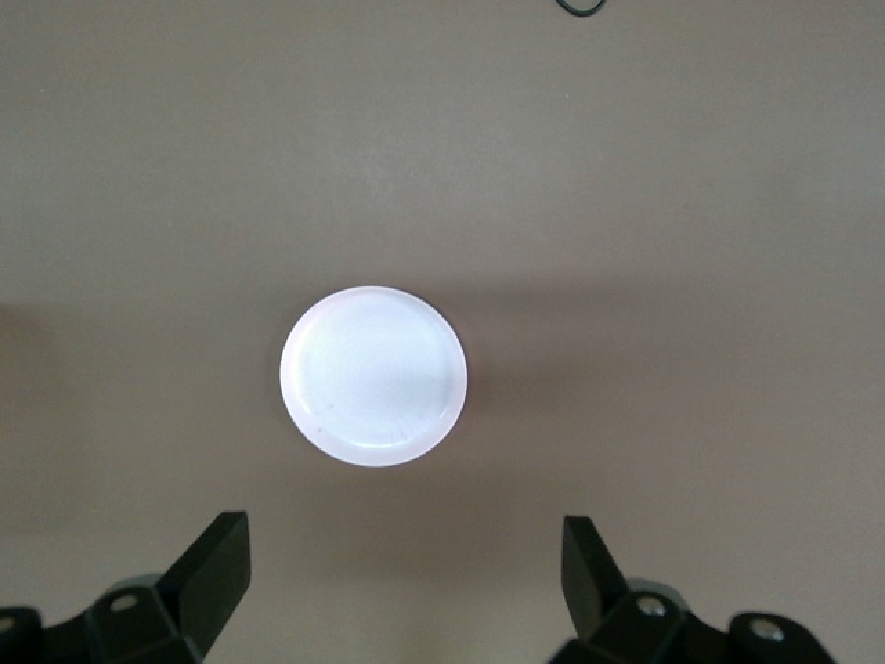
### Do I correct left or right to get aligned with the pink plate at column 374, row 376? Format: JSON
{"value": "left"}

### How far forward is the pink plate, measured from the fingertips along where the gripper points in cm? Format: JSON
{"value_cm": 38.1}

